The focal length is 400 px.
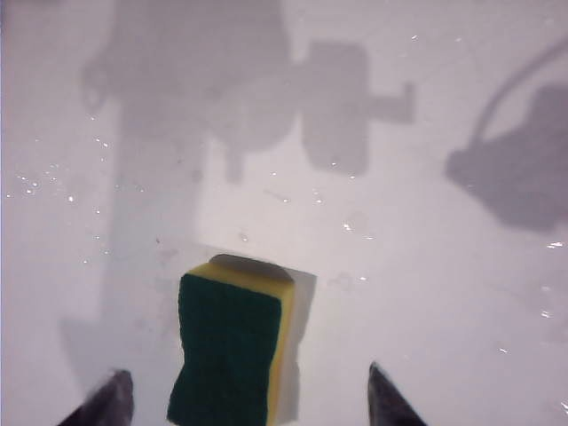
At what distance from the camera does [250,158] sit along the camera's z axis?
10.47 inches

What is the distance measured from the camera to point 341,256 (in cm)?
25.1

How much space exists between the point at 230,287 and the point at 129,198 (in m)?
0.122

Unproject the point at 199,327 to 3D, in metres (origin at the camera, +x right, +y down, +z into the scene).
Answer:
(-0.056, 0.072, 0.251)

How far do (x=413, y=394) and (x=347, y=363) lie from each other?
0.042m

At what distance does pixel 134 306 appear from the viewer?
1.035ft

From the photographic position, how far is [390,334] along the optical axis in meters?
0.245

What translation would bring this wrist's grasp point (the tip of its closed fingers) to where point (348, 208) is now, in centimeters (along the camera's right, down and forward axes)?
(4.5, -3.9, 15.0)

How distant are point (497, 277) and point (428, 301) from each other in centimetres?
3.9

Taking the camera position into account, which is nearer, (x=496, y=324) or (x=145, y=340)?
(x=496, y=324)

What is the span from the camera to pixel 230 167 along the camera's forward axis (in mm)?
272

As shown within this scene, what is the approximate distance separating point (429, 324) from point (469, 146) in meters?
0.103

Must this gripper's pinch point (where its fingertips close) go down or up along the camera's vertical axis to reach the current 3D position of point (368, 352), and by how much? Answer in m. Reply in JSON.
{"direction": "down", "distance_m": 0.050}

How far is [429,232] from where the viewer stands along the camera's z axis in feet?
0.756

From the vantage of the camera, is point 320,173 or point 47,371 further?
point 47,371

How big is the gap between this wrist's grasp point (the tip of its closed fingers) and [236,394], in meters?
0.172

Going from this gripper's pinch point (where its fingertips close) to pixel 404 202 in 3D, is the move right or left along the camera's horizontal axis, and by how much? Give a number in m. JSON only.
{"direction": "right", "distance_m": 0.076}

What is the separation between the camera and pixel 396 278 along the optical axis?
0.787 feet

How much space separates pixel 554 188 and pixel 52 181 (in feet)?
1.156

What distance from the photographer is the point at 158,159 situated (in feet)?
0.959

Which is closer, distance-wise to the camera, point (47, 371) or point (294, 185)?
point (294, 185)

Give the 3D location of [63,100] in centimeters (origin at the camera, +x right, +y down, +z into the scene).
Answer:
(-17.7, -8.7, 31.9)

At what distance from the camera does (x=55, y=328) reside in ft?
1.155

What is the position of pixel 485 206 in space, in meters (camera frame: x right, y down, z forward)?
(0.106, -0.003, 0.219)

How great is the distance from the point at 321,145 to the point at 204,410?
182mm
